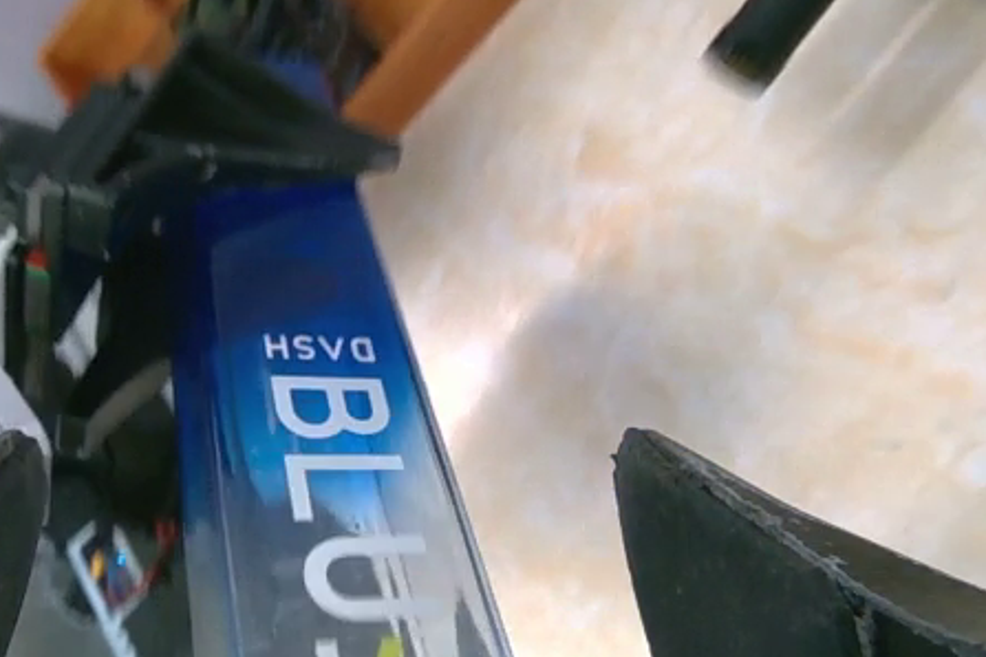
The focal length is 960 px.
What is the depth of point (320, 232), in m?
0.287
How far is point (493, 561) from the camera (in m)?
0.466
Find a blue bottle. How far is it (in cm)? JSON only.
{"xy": [347, 532], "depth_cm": 21.2}
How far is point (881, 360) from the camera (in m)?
0.397
